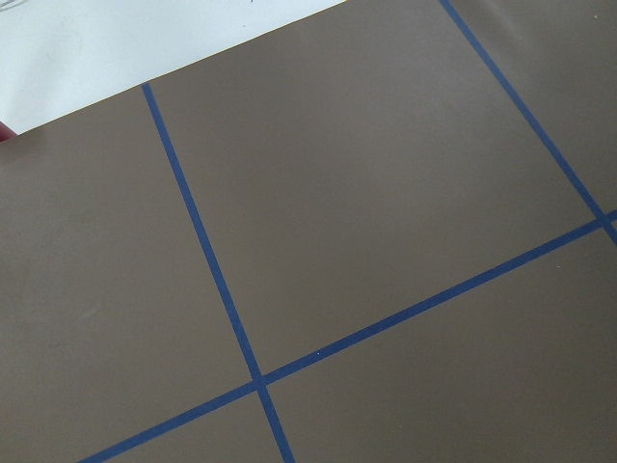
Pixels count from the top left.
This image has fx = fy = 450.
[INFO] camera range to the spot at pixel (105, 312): 48 cm.
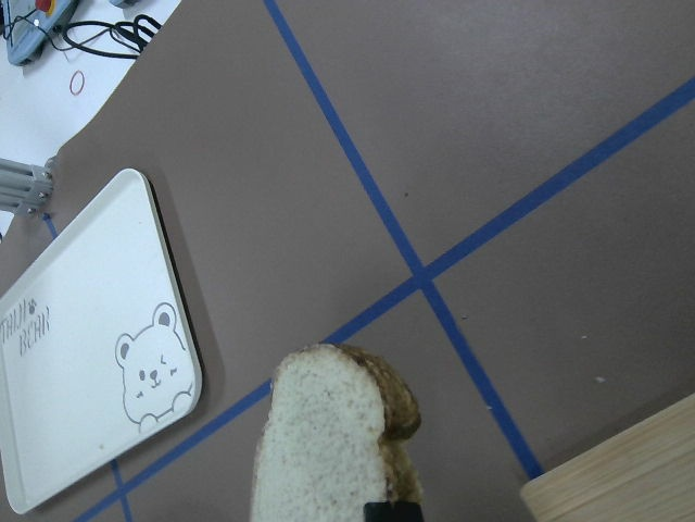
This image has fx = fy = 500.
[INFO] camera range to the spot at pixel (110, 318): 54 cm.
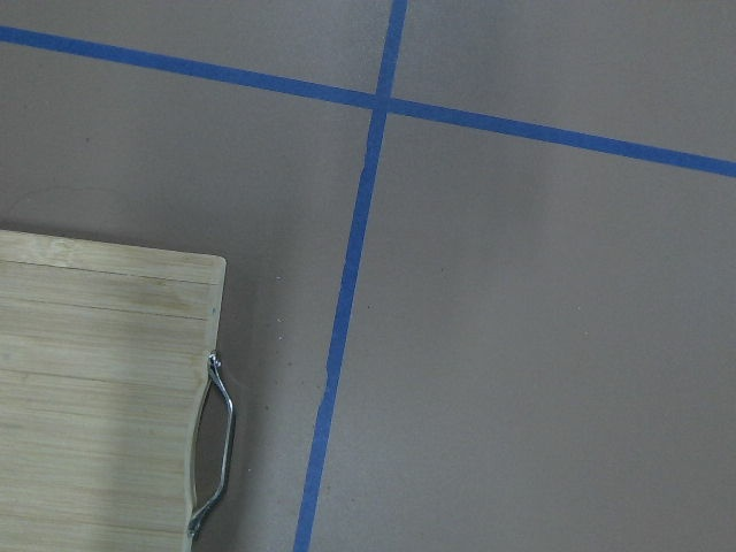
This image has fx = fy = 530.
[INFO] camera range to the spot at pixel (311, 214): 36 cm.
